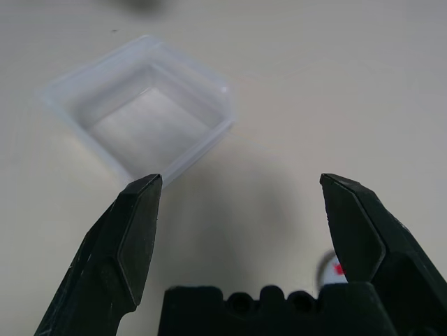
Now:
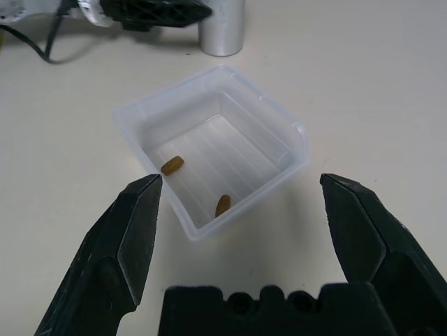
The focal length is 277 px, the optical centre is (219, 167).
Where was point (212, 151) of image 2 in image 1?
[150, 121]
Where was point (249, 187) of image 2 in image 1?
[187, 147]
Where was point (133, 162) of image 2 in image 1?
[75, 142]
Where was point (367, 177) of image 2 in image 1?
[286, 125]
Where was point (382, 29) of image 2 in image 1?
out of view
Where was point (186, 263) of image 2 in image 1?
hidden
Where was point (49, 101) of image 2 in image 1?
out of view
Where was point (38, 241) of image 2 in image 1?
out of view
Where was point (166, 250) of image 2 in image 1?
hidden
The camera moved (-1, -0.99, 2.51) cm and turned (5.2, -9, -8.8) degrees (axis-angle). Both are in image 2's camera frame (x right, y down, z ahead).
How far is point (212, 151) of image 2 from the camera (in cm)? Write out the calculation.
In image 1: (150, 121)
Lens distortion: small
Corrected for the turn = (150, 121) rotated by (-5.2, 9, 8.8) degrees = (201, 141)
Shift in x = 201 − 212 = -11 px
Pixels from centre = 201 − 219 = -18 px
Depth = (focal length × move right − pixels from centre × move ahead) ÷ shift = (277 × (-1) − (-18) × 2.51) ÷ (-11) = (-277 − (-45.18)) ÷ (-11) = -231.82 ÷ (-11) = 21.1 cm
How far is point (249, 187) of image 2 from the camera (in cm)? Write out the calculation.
In image 1: (187, 147)
Lens distortion: small
Corrected for the turn = (187, 147) rotated by (-5.2, 9, 8.8) degrees = (232, 171)
Shift in x = 232 − 249 = -17 px
Pixels from centre = 232 − 219 = 13 px
Depth = (focal length × move right − pixels from centre × move ahead) ÷ shift = (277 × (-1) − 13 × 2.51) ÷ (-17) = (-277 − 32.63) ÷ (-17) = -309.63 ÷ (-17) = 18.2 cm
